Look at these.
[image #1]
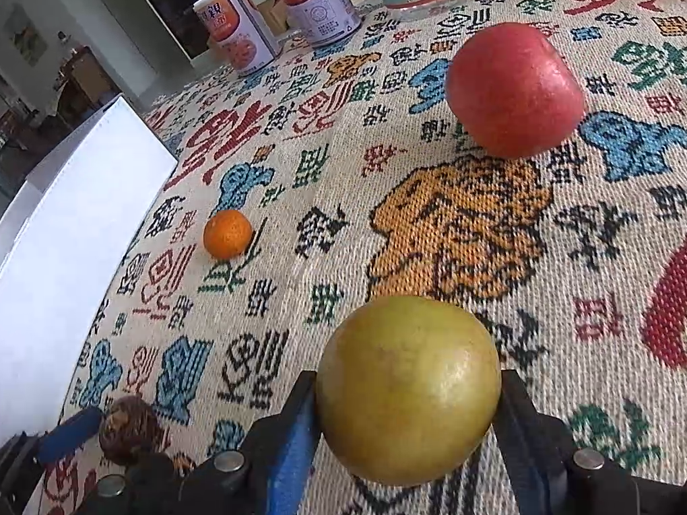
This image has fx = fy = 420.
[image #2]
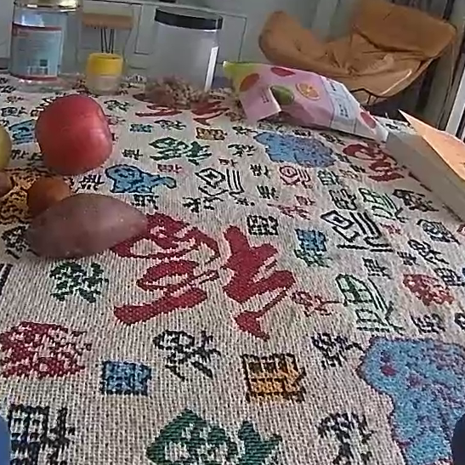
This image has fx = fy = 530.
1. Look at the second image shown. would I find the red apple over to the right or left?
Left.
